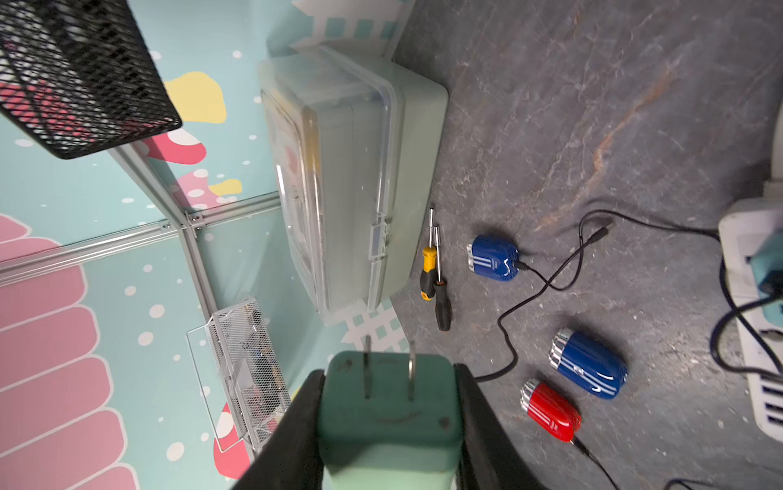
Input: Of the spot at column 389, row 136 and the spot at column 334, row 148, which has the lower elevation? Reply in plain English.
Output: The spot at column 389, row 136 is lower.
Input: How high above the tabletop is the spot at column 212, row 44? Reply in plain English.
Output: It's 261 millimeters up.
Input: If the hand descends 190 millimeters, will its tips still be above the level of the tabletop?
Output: yes
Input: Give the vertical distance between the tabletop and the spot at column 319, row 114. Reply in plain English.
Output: It's 194 millimeters up.
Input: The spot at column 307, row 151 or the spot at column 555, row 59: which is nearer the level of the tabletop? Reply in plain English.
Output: It's the spot at column 555, row 59.
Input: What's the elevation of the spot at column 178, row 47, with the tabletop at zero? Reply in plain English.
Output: It's 301 millimeters up.
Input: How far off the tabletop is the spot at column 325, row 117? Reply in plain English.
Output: It's 188 millimeters up.
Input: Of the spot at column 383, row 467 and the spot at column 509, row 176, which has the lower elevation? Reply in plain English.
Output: The spot at column 509, row 176 is lower.
